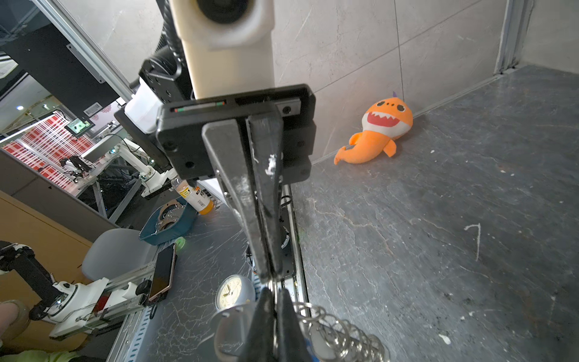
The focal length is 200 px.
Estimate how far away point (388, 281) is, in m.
0.36
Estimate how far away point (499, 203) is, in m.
0.36
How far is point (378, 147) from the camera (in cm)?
55.0
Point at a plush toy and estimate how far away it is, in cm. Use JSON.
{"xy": [387, 121], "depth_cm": 53.6}
